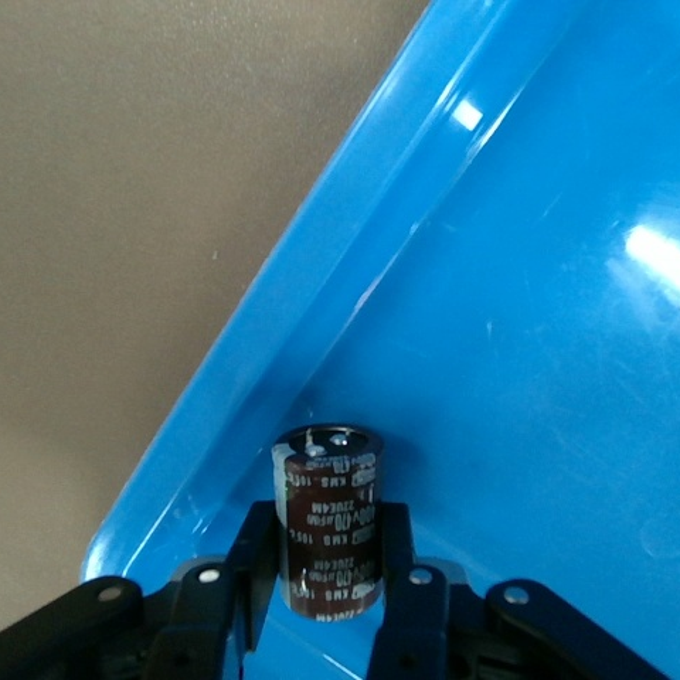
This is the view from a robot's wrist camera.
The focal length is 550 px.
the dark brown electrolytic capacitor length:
5 cm.
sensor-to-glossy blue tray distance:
15 cm.
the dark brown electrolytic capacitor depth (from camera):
14 cm.
